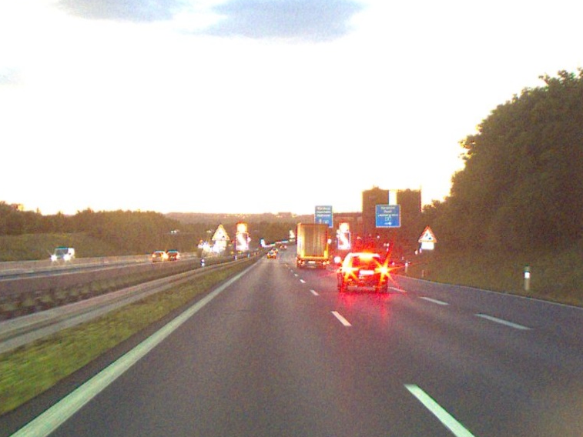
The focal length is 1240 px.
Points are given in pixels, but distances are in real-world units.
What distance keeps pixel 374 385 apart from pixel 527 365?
137 inches

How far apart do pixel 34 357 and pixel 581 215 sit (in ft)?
174

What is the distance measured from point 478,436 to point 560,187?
5569 centimetres

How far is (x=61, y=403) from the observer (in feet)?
40.9

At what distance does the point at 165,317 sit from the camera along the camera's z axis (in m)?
28.3

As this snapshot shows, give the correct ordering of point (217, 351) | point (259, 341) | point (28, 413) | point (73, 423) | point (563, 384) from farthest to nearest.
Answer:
point (259, 341)
point (217, 351)
point (563, 384)
point (28, 413)
point (73, 423)

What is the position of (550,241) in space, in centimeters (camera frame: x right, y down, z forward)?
(1436, 124, 6888)

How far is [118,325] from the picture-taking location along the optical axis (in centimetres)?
2430

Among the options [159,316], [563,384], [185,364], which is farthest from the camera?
[159,316]

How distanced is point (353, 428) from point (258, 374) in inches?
197

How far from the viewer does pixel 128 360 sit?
17.3 metres

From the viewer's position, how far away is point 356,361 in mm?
17177

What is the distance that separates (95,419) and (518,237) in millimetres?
63588

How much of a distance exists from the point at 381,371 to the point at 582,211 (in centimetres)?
5065

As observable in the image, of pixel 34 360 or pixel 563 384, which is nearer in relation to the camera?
pixel 563 384

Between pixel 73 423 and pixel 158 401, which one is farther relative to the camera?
pixel 158 401

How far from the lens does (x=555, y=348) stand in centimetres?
2028

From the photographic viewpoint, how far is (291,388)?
14057 millimetres

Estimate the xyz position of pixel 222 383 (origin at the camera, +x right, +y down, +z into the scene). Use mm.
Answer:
(-798, 1826, 14381)

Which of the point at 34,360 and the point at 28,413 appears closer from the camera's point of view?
the point at 28,413

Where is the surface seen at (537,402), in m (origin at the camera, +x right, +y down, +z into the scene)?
(2.55, 1.82, 12.80)

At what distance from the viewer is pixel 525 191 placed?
75.1m

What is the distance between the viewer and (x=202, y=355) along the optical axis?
18.3 metres
